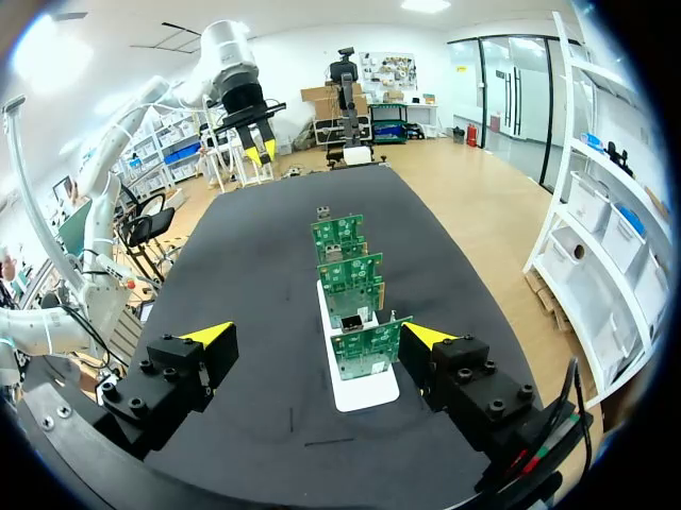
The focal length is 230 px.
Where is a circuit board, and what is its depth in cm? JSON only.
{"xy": [344, 239], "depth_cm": 28.8}
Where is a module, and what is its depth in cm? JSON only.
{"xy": [353, 286], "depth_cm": 23.8}
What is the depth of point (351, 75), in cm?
190.0
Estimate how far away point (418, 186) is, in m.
2.16
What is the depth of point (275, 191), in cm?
72.5
